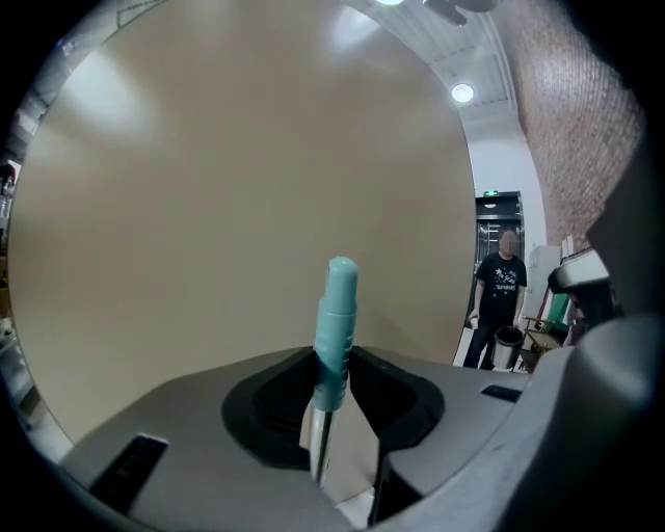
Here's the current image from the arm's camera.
How much further from the camera does the spot at pixel 351,203 appear to be than the spot at pixel 309,190? In centimetres, please. No need to be exact. Don't use digits.
Two centimetres
How much further from the camera does the spot at pixel 421,198 appear to be than the spot at pixel 326,234? In centimetres, please. No need to be exact. Don't use digits.
Seven centimetres
How much further from the camera does the spot at pixel 386,155 appear to be than the spot at pixel 265,224? In centimetres, please. No need to be exact. Don't use digits.
Five centimetres
From the camera, how far is the spot at pixel 360,136? In centimetres, please. No need to be exact. Don't use digits.
Fifteen centimetres
how far apart the spot at pixel 265,224 and the spot at pixel 421,198
In centimetres, please. No need to be exact. Don't use digits.
Twenty-two centimetres
